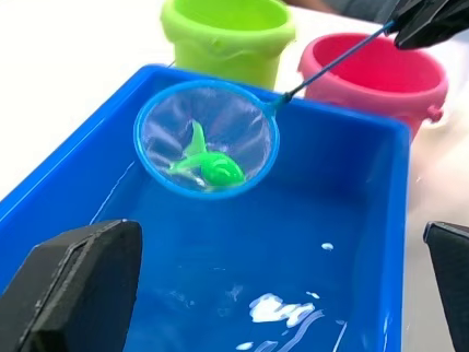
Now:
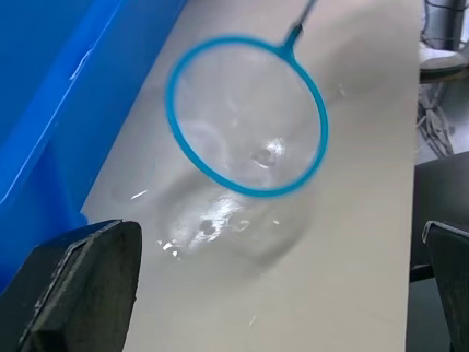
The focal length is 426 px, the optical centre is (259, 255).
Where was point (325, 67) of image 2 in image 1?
hidden
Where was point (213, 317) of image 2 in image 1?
out of view
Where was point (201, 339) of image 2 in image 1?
out of view
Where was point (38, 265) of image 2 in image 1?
on the gripper
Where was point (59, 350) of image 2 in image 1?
on the gripper
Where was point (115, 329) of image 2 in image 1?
on the gripper
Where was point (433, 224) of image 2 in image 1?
on the gripper
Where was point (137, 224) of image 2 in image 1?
on the gripper
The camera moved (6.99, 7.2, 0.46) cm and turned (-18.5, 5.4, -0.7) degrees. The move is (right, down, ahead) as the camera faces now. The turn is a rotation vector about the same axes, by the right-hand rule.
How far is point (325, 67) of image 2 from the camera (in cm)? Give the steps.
Same point in image 1: hidden, so can't triangulate
Depth ≈ 31.6 cm
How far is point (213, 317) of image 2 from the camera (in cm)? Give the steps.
Same point in image 1: out of view, so can't triangulate
Depth ≈ 21.0 cm
